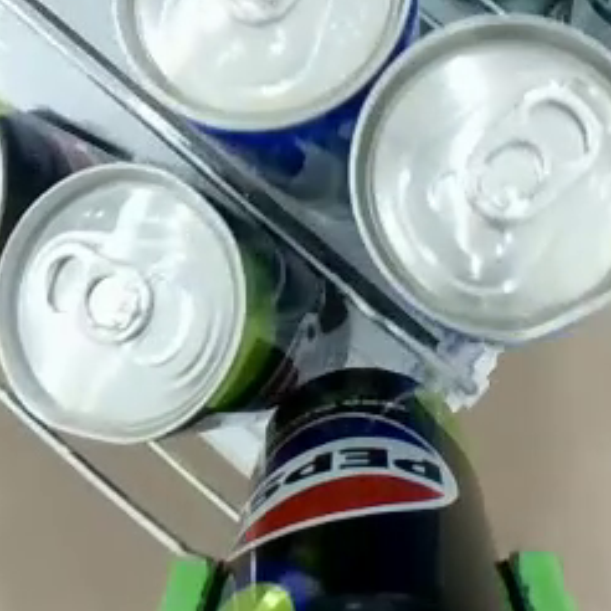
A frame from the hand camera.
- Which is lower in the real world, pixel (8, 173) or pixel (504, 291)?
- It's pixel (8, 173).
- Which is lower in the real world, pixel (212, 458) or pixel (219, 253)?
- It's pixel (212, 458).
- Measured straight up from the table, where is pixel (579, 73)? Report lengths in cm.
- Its height is 14.2 centimeters.
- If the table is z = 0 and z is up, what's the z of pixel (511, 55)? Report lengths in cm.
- Its height is 14.3 centimeters.
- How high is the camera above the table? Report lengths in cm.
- It's 28.4 centimeters up.
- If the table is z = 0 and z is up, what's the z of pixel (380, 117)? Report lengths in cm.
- It's 14.4 centimeters up.
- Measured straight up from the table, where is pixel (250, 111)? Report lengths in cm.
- Its height is 14.2 centimeters.
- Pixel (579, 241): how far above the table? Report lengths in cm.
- Its height is 14.1 centimeters.
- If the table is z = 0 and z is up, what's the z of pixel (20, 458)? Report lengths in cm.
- It's 0.0 centimeters up.
